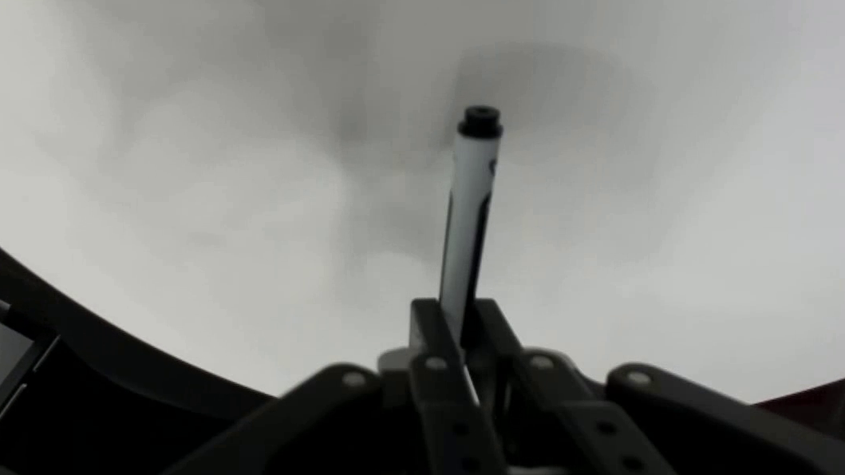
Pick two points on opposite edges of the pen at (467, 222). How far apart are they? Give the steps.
True size ≈ 1.0 cm
Edges: (446, 219), (485, 225)
Size in pixels = √((485 - 446)² + (225 - 219)²) = 39 px
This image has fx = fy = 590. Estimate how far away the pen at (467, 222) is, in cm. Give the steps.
Distance = focal length · true size / size in pixels = 590 · 1.0 / 39 = 15.1 cm
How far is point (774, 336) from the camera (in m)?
0.29
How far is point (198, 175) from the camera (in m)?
0.28
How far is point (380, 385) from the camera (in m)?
0.12
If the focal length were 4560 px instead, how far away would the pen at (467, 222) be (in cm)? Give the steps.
Distance = focal length · true size / size in pixels = 4560 · 1.0 / 39 = 116.9 cm
